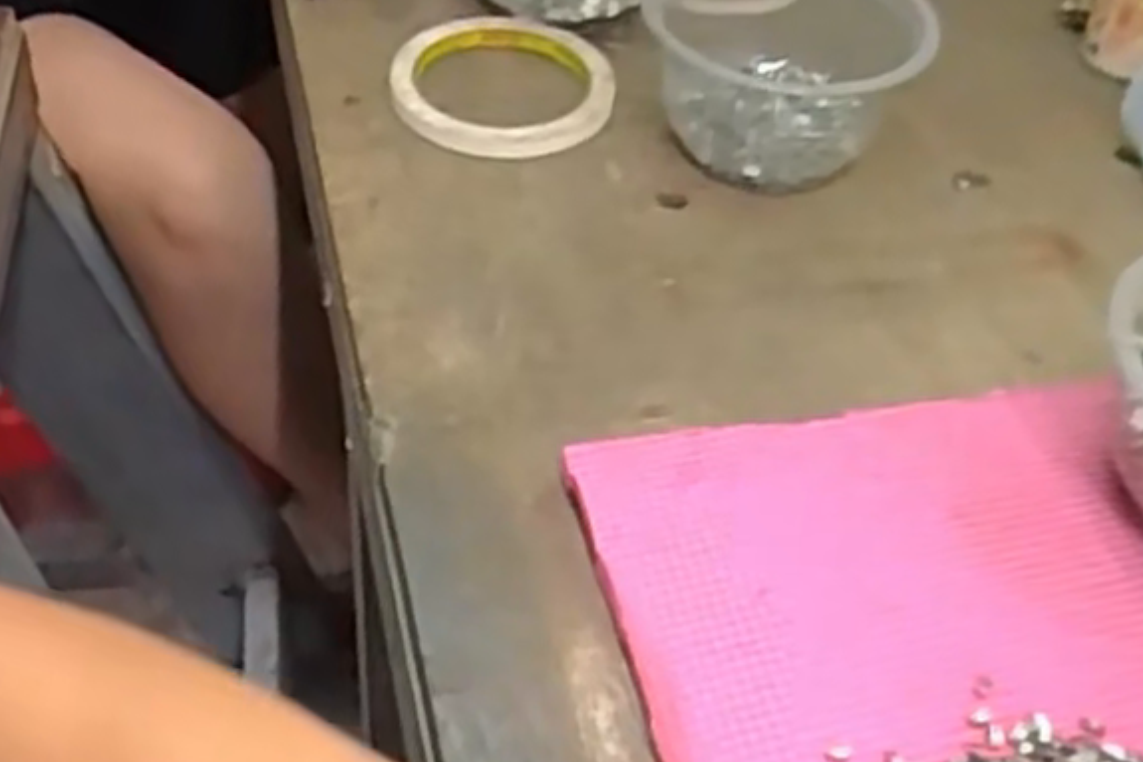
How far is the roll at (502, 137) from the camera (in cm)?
60.5
